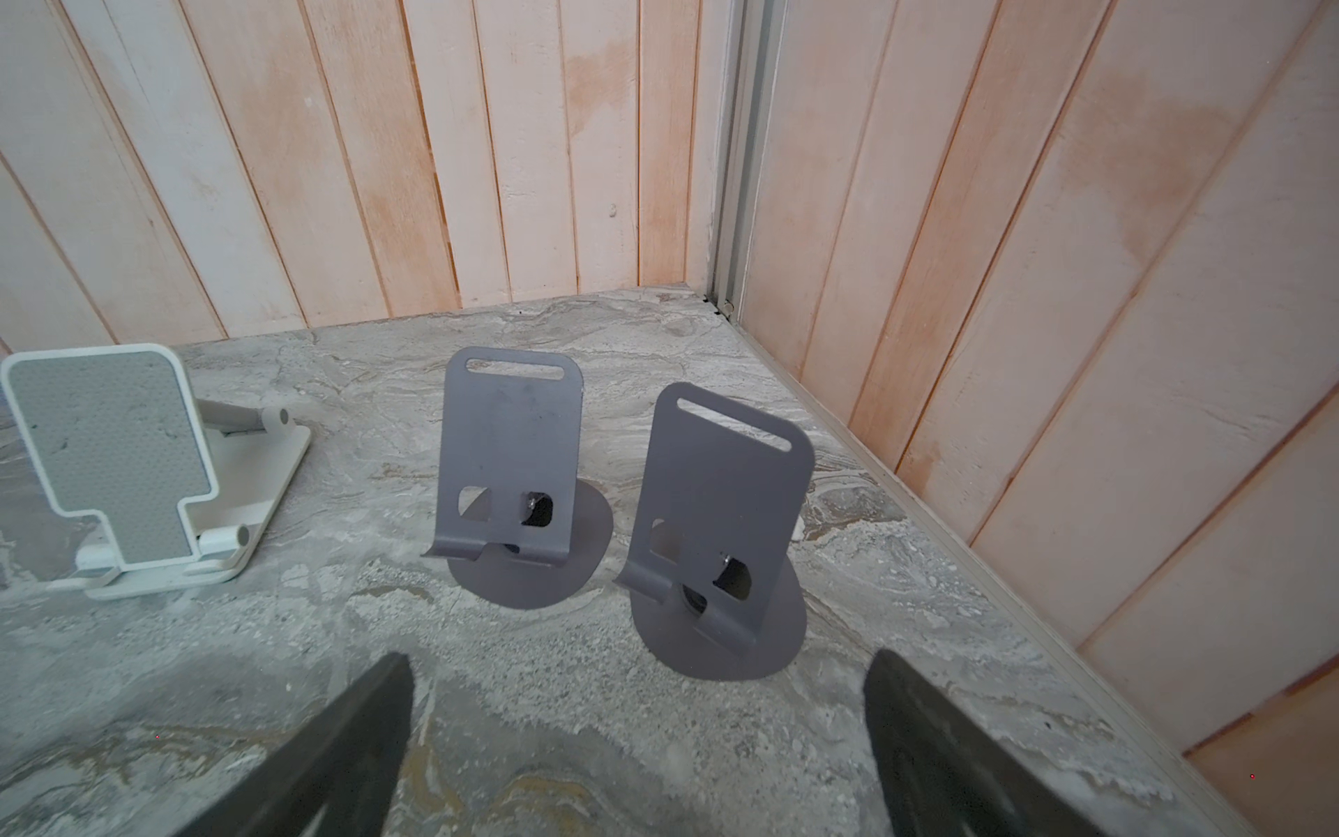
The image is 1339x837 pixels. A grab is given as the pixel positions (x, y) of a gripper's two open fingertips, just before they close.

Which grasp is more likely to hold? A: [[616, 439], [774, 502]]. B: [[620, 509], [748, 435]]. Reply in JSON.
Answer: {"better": "B", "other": "finger_hits_object"}

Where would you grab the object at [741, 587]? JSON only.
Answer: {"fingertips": [[623, 440], [840, 533]]}

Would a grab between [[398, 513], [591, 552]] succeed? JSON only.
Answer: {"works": false, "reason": "misses"}

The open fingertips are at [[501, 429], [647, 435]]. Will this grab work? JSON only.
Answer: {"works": false, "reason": "finger_hits_object"}

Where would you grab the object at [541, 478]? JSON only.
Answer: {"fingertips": [[431, 414], [612, 440]]}

